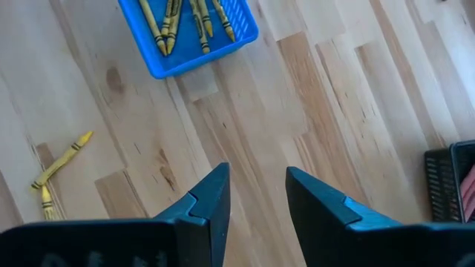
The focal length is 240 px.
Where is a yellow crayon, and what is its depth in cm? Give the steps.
Position in the image: (70, 153)
Edge pixels: (31, 190), (92, 131)
Size in the image = √((92 − 31)² + (190 − 131)²) = 85 px
Real size ≈ 9.7 cm
Depth = focal length × real size ÷ size in the image = 240 × 9.7 ÷ 85 = 27.4 cm
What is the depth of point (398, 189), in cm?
30.8
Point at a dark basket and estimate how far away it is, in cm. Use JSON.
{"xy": [449, 162], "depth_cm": 26.0}
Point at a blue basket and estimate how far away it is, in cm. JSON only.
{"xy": [187, 49], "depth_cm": 28.6}
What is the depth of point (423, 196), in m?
0.310
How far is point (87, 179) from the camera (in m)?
0.280
